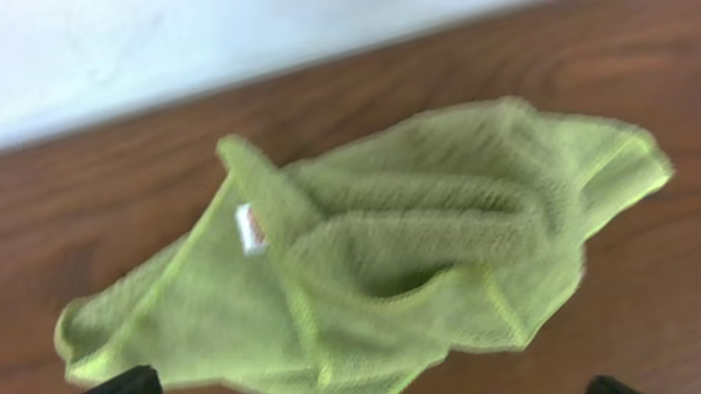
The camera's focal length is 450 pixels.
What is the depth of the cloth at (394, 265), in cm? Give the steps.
Real size ~ 22.9 cm
Endpoints: (65, 311), (584, 240)
Size in pixels = sqrt((584 - 65)**2 + (311 - 240)**2) = 524 px
Distance from the camera = focal length * real size / size in pixels = 450 * 22.9 / 524 = 19.7 cm
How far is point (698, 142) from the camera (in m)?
0.249
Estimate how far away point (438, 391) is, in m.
0.207
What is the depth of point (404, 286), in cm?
18.8
